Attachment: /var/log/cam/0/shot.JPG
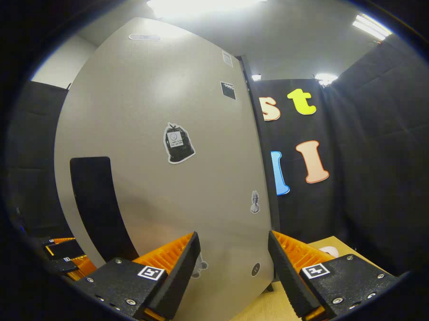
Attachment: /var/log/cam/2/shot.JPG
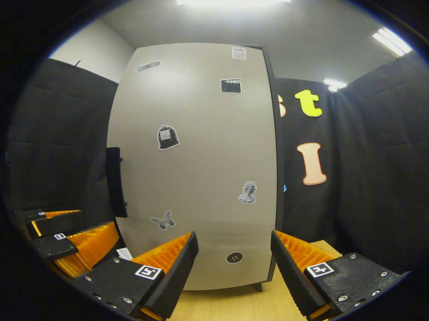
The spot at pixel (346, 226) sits 22.1in from the camera.
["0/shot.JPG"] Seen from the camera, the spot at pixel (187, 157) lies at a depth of 7.3in.
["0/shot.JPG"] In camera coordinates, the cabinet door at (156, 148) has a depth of 6.1in.
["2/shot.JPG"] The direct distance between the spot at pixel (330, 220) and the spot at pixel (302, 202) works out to 10.2in.
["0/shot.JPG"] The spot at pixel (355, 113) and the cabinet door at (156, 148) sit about 41.3in from each other.
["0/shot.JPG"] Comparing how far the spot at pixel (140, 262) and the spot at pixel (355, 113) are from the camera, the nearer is the spot at pixel (140, 262).
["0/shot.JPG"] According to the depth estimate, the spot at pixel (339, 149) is 28.6in from the camera.
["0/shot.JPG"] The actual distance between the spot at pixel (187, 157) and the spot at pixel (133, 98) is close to 4.1in.
